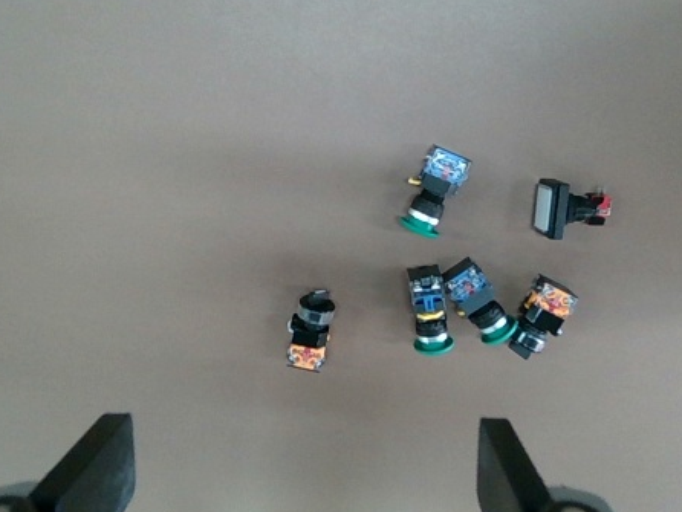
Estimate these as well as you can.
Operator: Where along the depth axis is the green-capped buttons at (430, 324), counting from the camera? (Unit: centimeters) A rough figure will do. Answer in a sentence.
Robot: From where the picture was taken, the green-capped buttons at (430, 324) is about 55 centimeters away.
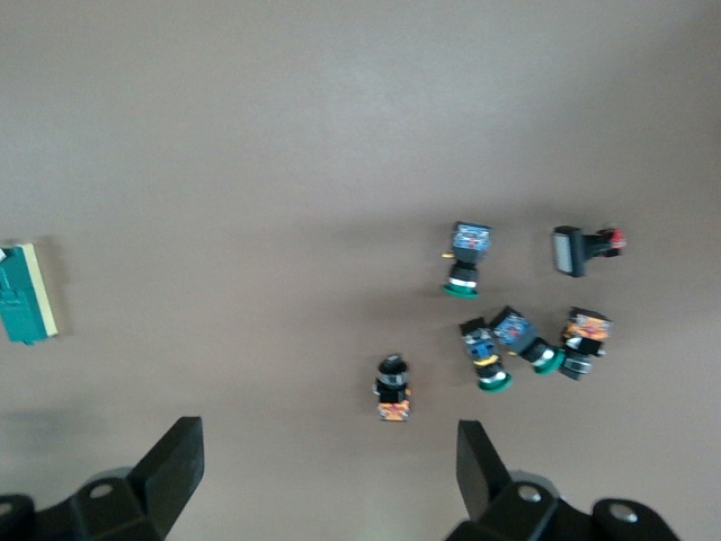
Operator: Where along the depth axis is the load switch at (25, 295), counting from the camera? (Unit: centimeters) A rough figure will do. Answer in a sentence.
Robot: From where the picture was taken, the load switch at (25, 295) is about 52 centimeters away.
